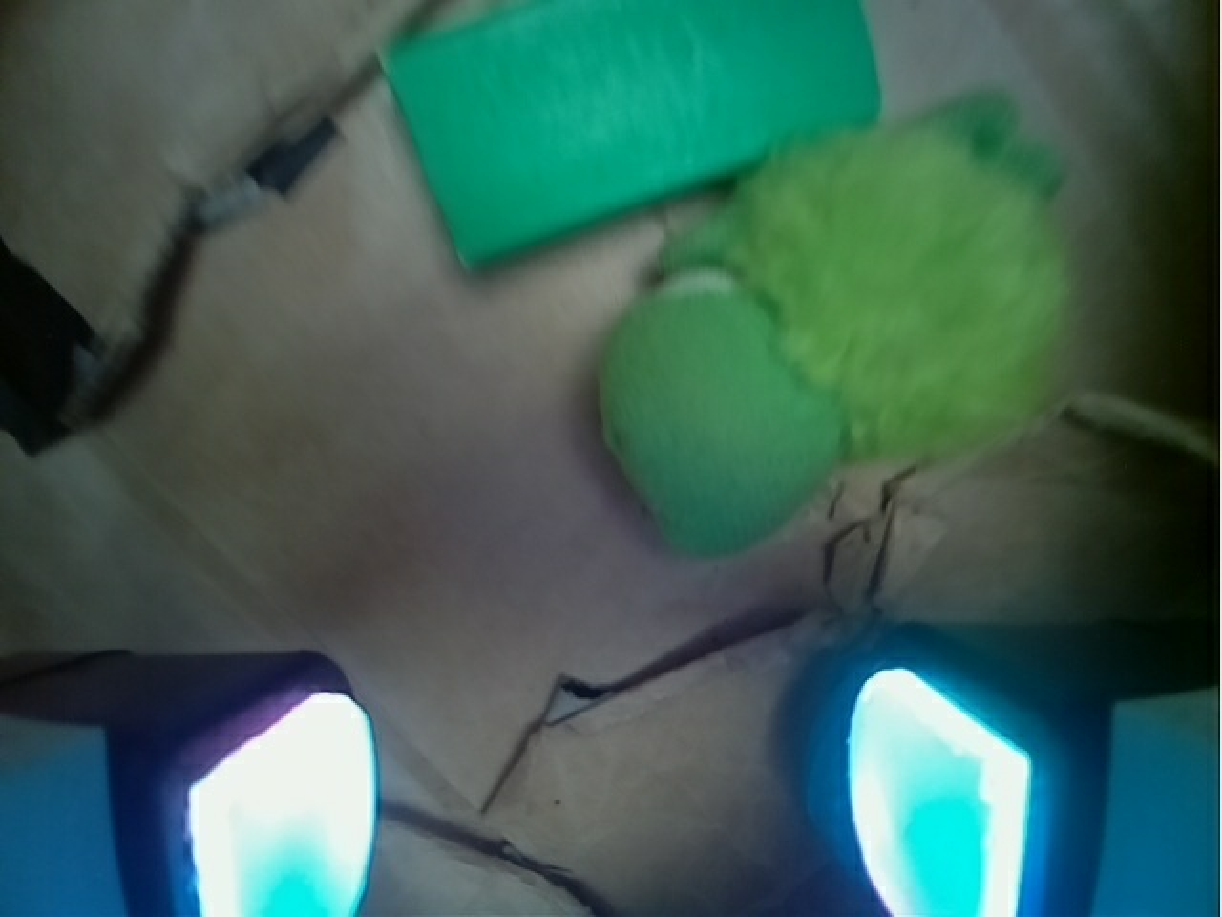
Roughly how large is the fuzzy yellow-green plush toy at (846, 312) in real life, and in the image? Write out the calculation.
True span ≈ 5.6 cm
Opposite edges: (603, 419), (1053, 222)
Apparent span = √((1053 - 603)² + (419 - 222)²) = 491 px
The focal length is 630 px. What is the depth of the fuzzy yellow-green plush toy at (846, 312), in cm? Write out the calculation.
Depth = focal length · true span / apparent span = 630 · 5.6 / 491 = 7.2 cm
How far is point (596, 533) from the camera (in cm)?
10.7
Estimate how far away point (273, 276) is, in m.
0.095
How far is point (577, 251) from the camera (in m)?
0.097
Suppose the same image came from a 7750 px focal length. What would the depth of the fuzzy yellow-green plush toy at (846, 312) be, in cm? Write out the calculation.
Depth = focal length · true span / apparent span = 7750 · 5.6 / 491 = 88.4 cm
